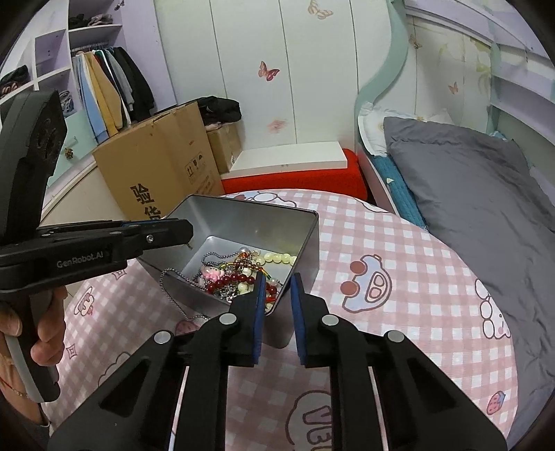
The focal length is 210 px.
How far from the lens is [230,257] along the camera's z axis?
230mm

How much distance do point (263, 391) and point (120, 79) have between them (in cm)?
140.5

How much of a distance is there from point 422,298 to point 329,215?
0.479 ft

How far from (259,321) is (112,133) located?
117.6 cm

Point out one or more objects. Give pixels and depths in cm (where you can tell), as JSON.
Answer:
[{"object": "pink checked cloth", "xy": [399, 264], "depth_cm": 19.0}, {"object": "cardboard box", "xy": [163, 167], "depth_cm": 68.0}, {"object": "white lid", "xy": [292, 156], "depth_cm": 114.3}, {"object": "ball chain", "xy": [162, 281]}, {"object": "grey duvet", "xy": [478, 194]}, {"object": "silver metal tin", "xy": [242, 217], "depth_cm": 20.7}]

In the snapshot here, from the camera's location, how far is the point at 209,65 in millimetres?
969

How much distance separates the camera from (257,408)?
0.114m

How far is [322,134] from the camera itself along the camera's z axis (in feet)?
4.037

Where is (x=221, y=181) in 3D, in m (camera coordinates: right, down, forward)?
(-0.297, -0.238, 1.118)

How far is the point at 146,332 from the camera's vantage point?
16.9 centimetres

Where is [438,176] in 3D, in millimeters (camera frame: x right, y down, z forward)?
(609, -187, 626)

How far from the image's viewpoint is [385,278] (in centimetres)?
18.2

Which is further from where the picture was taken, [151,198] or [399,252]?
[151,198]

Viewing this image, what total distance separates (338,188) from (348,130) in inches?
17.07

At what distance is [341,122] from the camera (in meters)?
1.160

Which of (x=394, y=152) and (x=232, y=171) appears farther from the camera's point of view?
(x=232, y=171)

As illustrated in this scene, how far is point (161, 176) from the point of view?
0.711m
